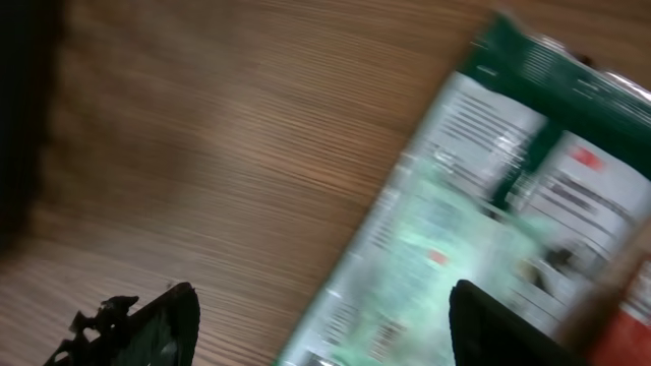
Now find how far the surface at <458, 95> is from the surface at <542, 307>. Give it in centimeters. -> ~13.2 cm
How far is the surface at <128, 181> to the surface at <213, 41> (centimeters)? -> Roughly 11.4 cm.
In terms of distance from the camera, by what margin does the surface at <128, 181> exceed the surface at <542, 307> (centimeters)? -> The surface at <128, 181> is 4.4 cm farther back.
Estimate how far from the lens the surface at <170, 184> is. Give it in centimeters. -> The camera is 22.7 cm from the surface at <170, 184>.
